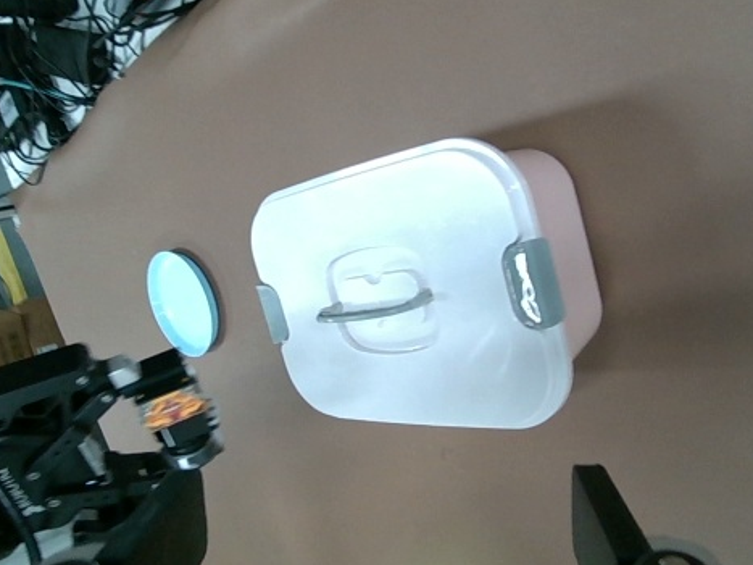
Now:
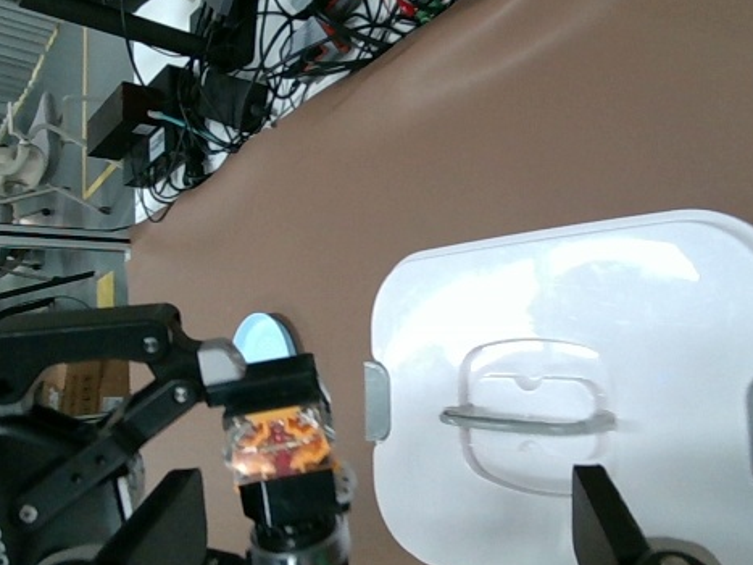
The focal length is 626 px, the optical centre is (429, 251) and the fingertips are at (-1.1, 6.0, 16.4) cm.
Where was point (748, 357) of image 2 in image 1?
[498, 238]
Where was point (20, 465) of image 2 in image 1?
[20, 453]
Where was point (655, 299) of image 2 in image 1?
[437, 208]
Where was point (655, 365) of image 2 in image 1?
[447, 252]
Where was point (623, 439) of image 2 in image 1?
[439, 305]
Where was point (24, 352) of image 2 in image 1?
[5, 403]
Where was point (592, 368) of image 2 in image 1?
[411, 261]
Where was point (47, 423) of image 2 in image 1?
[27, 428]
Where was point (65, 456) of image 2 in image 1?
[46, 443]
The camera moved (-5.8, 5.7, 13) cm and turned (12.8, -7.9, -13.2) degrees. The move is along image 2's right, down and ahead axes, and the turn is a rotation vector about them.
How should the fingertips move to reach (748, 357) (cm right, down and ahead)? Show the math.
Match in image 1: (498, 238)
Lens distortion: small
Corrected for the turn = (498, 238) rotated by (-12.8, 7.9, 13.2) degrees = (574, 407)
Parallax in x = 574 - 748 = -174 px
Pixels from centre = 574 - 429 = 145 px
Depth = (focal length * move right - pixels from centre * move ahead) / parallax = (626 * (-5.8) - 145 * 13) / (-174) = (-3630.8 - 1885) / (-174) = -5515.8 / (-174) = 31.7 cm
Right of the camera = (x - centre x) * depth / focal length = (748 - 429) * 31.7 / 626 = 16.2 cm
Down from the camera = (y - centre y) * depth / focal length = (357 - 251) * 31.7 / 626 = 5.4 cm
From the fingertips = (right, down, depth) - fingertips = (16.2, 5.4, 31.7) - (-1.1, 6.0, 16.4) = (17.3, -0.6, 15.3) cm
Would the fingertips close on that exact spot? no
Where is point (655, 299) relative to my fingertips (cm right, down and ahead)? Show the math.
Match in image 1: (437, 208)
Lens distortion: small
Corrected for the turn = (437, 208) rotated by (-12.8, 7.9, 13.2) degrees = (518, 361)
Parallax in x = 518 - 655 = -137 px
Pixels from centre = 518 - 429 = 89 px
Depth = (focal length * move right - pixels from centre * move ahead) / parallax = (626 * (-5.8) - 89 * 13) / (-137) = (-3630.8 - 1157) / (-137) = -4787.8 / (-137) = 34.9 cm
Right of the camera = (x - centre x) * depth / focal length = (655 - 429) * 34.9 / 626 = 12.6 cm
Down from the camera = (y - centre y) * depth / focal length = (299 - 251) * 34.9 / 626 = 2.7 cm
From the fingertips = (right, down, depth) - fingertips = (12.6, 2.7, 34.9) - (-1.1, 6.0, 16.4) = (13.7, -3.3, 18.5) cm
Would the fingertips close on that exact spot? no
